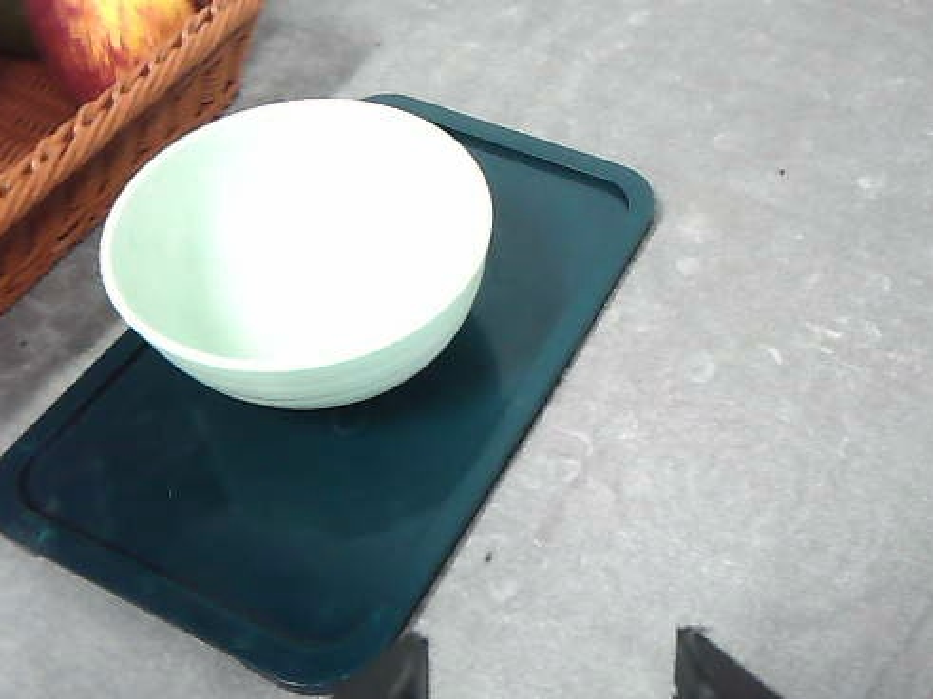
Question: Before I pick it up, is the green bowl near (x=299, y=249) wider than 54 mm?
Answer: yes

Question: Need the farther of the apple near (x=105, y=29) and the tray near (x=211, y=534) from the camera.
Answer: apple

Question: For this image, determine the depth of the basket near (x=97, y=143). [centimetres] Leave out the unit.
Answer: 33.5

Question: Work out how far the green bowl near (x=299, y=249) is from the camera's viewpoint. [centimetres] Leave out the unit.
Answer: 35.0

